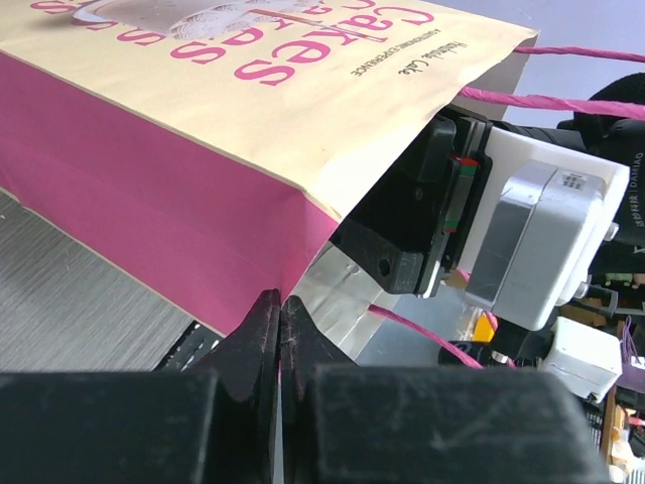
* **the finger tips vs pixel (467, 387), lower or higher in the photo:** Higher
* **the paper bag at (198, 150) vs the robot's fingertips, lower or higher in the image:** Higher
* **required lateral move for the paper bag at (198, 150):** Left
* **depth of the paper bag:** 129 millimetres
